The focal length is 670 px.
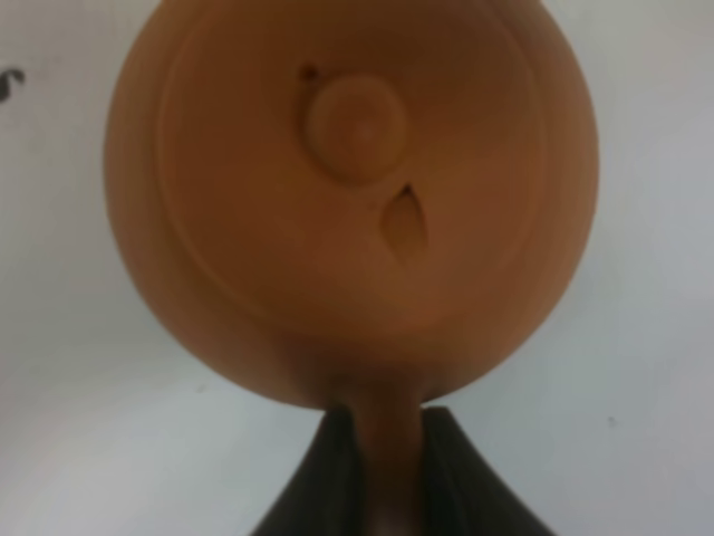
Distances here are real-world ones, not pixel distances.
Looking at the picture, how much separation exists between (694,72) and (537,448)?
0.171 metres

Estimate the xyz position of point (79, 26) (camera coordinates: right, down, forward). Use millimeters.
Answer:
(-64, -57, 157)

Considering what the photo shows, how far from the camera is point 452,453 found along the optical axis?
9.7 cm

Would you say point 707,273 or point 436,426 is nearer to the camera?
point 436,426

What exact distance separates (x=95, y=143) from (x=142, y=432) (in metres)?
0.118

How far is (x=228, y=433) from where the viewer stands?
280 millimetres

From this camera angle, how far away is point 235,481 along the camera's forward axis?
11.91 inches

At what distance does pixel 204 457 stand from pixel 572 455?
164mm

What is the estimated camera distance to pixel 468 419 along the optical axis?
0.300 meters

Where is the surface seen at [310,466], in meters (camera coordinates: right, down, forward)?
(-0.006, 0.028, 0.096)

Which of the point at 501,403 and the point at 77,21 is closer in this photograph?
the point at 77,21

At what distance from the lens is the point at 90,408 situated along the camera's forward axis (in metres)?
0.224

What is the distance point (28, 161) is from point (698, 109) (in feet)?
0.785

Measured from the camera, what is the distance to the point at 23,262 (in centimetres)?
17.7

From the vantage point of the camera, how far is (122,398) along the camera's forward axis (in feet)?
0.761

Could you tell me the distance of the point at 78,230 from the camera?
185 millimetres

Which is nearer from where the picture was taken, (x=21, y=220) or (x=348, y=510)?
(x=348, y=510)
